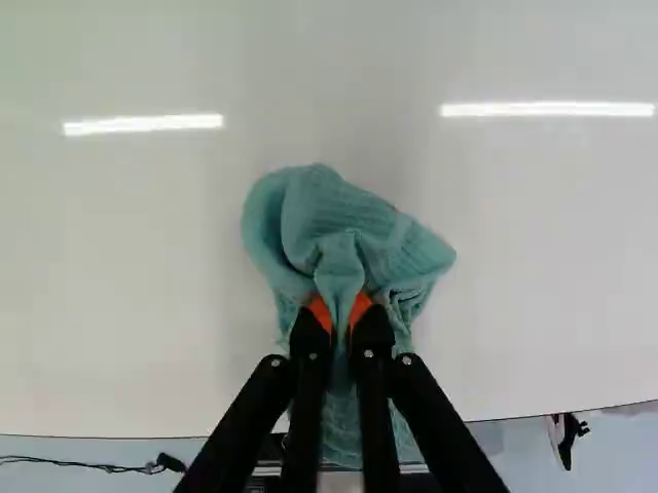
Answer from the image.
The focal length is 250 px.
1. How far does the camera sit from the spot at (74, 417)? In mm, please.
Around 231 millimeters.
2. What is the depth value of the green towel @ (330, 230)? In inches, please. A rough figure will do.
Around 7 inches.
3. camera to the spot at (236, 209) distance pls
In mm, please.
Around 207 millimeters.
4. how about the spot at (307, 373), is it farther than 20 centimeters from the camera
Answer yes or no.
No.
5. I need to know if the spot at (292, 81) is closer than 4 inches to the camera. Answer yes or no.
No.
